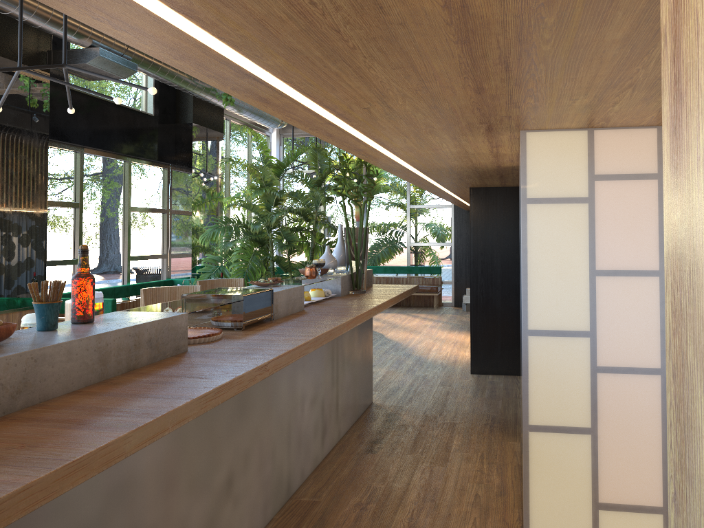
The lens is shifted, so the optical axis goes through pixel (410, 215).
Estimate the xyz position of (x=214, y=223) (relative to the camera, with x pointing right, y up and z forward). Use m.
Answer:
(-3.27, -0.14, 10.19)

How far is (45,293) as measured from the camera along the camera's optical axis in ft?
6.61

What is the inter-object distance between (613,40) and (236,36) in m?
1.00

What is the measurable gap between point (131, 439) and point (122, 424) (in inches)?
2.7

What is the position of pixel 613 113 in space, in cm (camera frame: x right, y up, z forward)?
(88, 44, 264)

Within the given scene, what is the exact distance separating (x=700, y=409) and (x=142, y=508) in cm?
209

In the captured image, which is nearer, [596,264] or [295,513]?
[596,264]

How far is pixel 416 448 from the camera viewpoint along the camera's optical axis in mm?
4305

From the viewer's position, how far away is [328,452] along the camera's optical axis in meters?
4.21

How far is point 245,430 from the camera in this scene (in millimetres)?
2936

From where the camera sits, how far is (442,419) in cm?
498

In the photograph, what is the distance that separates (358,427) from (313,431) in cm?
96

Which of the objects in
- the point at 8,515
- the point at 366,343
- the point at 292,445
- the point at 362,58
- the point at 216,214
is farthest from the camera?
the point at 216,214

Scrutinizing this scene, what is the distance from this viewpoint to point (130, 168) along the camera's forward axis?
861cm

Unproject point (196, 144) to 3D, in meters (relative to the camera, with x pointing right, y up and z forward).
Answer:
(-3.38, 1.11, 9.64)

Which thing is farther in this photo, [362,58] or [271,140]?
[271,140]

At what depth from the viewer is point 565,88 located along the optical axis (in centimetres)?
217

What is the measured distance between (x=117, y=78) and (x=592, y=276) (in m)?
6.21

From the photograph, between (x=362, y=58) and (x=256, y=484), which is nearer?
(x=362, y=58)

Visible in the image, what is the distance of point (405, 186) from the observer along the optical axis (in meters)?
13.3

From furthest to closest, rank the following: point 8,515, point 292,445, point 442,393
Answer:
point 442,393 > point 292,445 > point 8,515

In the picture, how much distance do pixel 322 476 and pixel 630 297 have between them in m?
2.21

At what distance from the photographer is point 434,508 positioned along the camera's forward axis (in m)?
3.36
